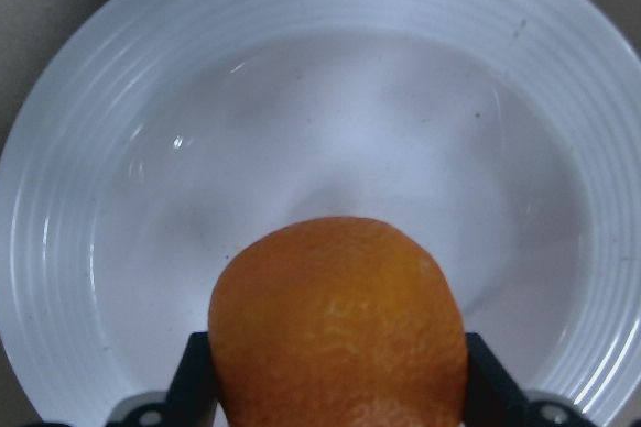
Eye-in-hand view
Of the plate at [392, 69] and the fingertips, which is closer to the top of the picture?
the plate at [392, 69]
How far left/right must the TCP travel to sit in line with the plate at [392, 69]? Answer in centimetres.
right 1.9
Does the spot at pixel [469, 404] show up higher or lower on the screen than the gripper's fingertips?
lower
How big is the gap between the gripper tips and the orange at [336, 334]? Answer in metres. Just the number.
0.042
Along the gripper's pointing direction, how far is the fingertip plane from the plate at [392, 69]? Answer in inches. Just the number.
0.3
